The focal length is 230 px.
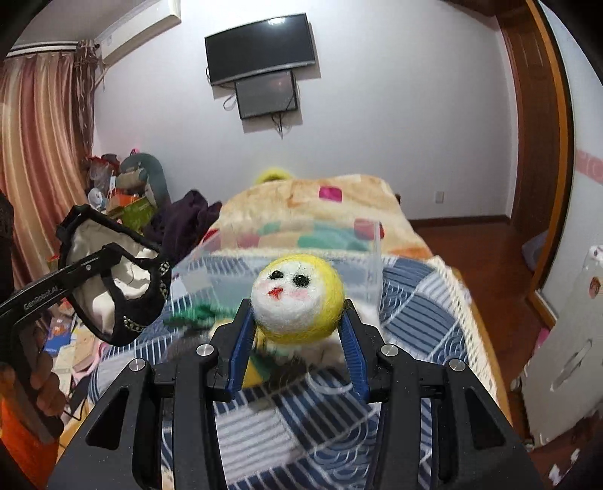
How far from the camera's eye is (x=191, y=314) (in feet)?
0.731

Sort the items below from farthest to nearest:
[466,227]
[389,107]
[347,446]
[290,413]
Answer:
[466,227]
[389,107]
[290,413]
[347,446]

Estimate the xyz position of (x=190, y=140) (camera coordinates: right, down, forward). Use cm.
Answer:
(-77.9, -82.1, 148.2)

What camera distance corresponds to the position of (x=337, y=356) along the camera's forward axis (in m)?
0.180

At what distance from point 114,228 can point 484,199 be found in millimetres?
2276

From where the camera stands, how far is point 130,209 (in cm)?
132.7

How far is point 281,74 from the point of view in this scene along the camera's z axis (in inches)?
45.90

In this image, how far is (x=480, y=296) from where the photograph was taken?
978 mm

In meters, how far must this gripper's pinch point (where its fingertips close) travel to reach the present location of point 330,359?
0.086

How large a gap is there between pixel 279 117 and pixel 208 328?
1.515 meters

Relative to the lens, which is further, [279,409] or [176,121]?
[176,121]

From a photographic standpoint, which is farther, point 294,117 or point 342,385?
point 294,117

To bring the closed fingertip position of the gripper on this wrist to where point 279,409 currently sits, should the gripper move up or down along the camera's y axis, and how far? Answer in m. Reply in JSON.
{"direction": "down", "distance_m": 0.108}

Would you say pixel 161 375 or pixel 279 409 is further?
pixel 279 409

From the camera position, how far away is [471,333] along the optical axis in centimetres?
20.2

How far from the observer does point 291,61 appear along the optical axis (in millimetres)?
1121

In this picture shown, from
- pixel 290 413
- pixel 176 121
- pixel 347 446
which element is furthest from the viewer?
pixel 176 121

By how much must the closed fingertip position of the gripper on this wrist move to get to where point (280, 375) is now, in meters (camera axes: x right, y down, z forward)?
(-0.016, 0.089, 0.081)

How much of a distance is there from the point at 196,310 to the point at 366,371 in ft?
0.674

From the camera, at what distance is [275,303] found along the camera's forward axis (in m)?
0.095

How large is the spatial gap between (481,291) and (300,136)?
150.1 centimetres

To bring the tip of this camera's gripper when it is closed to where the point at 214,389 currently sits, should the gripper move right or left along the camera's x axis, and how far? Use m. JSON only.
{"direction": "left", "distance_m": 0.026}

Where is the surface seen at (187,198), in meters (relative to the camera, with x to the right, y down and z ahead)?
(-0.453, -0.220, 0.897)

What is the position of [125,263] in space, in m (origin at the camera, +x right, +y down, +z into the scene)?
(-0.133, 0.010, 0.148)

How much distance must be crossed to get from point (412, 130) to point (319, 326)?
171.5 centimetres

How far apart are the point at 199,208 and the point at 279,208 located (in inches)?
12.42

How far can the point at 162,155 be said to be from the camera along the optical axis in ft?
5.058
